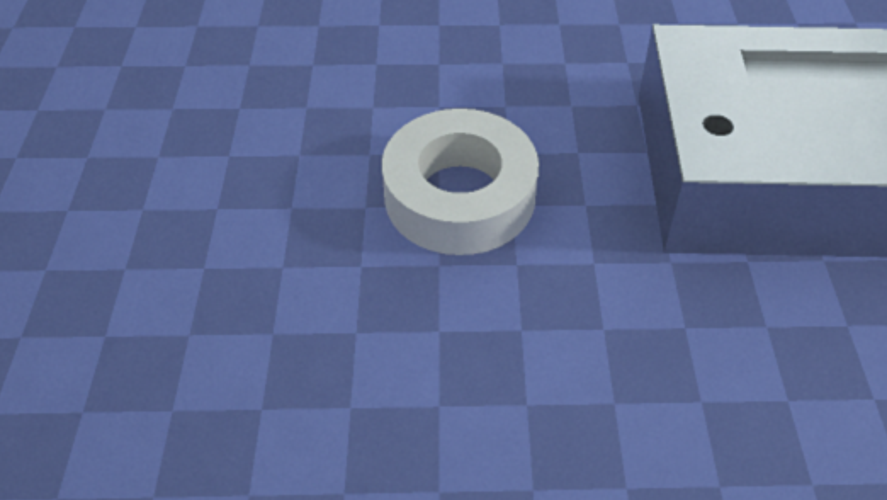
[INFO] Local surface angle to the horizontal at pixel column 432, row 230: 90 degrees
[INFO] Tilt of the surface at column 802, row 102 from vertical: 90 degrees
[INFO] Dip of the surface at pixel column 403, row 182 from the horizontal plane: 0 degrees
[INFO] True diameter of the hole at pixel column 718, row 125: 1.2 centimetres
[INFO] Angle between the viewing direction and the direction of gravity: 38 degrees
